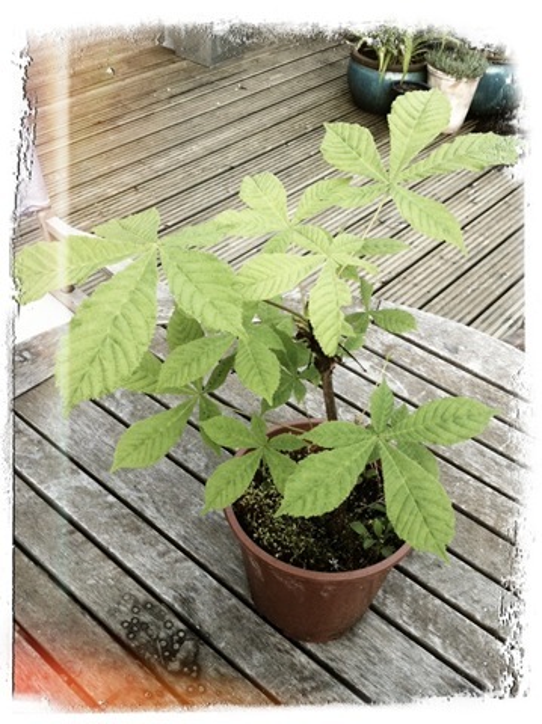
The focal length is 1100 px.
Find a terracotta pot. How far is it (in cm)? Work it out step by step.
Position in the image: (308, 587)
Edges: (225, 515), (358, 619)
Size in pixels = sqrt((358 - 225)**2 + (619 - 515)**2) = 169 px
Real size ~ 18.8 cm
Distance from the camera = focal length * real size / size in pixels = 1100 * 18.8 / 169 = 122.4 cm
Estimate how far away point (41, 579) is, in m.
1.319
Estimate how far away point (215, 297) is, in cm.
90.1
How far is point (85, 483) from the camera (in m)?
1.411
